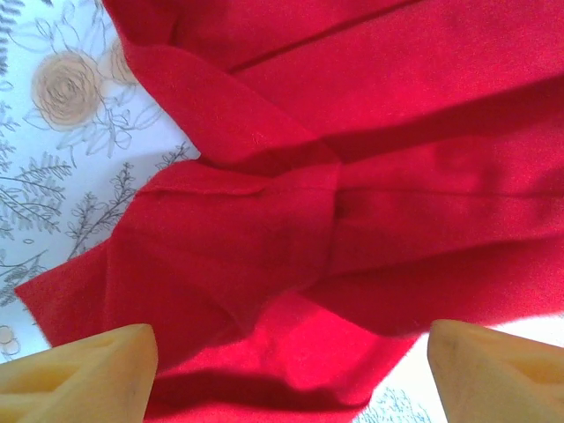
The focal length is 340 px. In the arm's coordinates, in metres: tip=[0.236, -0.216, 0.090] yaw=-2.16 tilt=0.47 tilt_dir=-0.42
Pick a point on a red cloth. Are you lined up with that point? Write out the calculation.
Red cloth: pixel (283, 270)
Spot straight below the gripper: (301, 293)
Error right in the image ≈ -0.006 m
Error up in the image ≈ 0.013 m
Image right, in the arm's axes = (cos(yaw), sin(yaw)) = (cos(-2.16), sin(-2.16)) = (-0.556, -0.831)
Image up, in the arm's axes = (-sin(yaw), cos(yaw)) = (0.831, -0.556)
Move = error right × image right + error up × image up = -0.006 × (-0.556, -0.831) + 0.013 × (0.831, -0.556) = (0.014, -0.002) m
New position = tip + move = (0.236, -0.216) + (0.014, -0.002) = (0.250, -0.218) m
Distance to move = √(0.014² + (-0.002)²) = 0.014 m
Lined up (within 0.02 m)? 0.014 < 0.02, so yes
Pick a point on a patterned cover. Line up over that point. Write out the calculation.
Patterned cover: pixel (85, 134)
Spot straight below the gripper: (301, 293)
Error right in the image ≈ -0.114 m
Error up in the image ≈ 0.078 m
Image right, in the arm's axes = (cos(yaw), sin(yaw)) = (cos(-2.16), sin(-2.16)) = (-0.556, -0.831)
Image up, in the arm's axes = (-sin(yaw), cos(yaw)) = (0.831, -0.556)
Move = error right × image right + error up × image up = -0.114 × (-0.556, -0.831) + 0.078 × (0.831, -0.556) = (0.128, 0.051) m
New position = tip + move = (0.236, -0.216) + (0.128, 0.051) = (0.364, -0.165) m
Distance to move = √(0.128² + 0.051²) = 0.138 m
Lined up already (within 0.02 m)? 0.138 ≥ 0.02, so no
